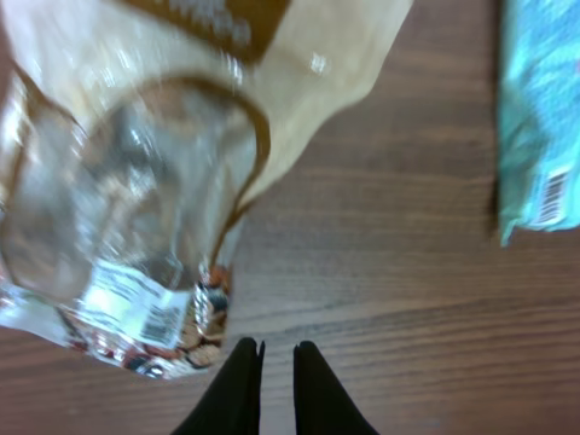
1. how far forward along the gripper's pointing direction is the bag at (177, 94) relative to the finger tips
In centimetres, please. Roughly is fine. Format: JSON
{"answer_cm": 11}
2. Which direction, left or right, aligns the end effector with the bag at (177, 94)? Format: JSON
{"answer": "left"}
